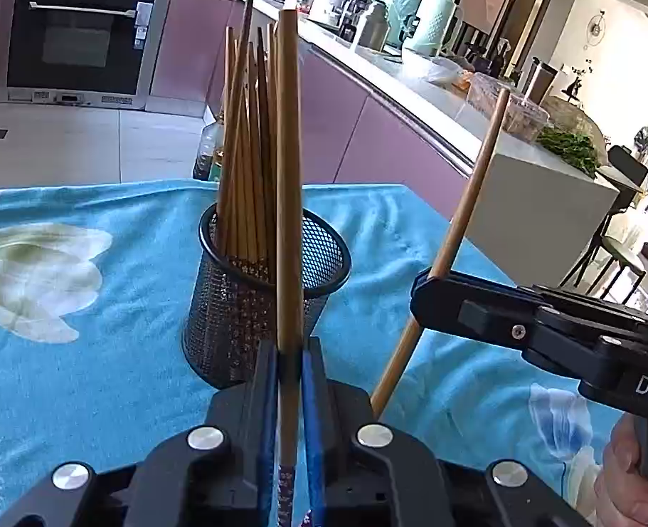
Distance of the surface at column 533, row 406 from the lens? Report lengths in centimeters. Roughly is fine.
about 36 cm
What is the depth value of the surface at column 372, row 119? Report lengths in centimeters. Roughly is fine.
about 103 cm
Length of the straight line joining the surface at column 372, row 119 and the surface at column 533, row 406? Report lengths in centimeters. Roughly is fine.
about 83 cm
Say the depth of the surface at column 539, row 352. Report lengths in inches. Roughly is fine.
about 5 in
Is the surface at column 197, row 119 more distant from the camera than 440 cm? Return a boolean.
false
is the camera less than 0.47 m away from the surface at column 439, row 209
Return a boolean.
false
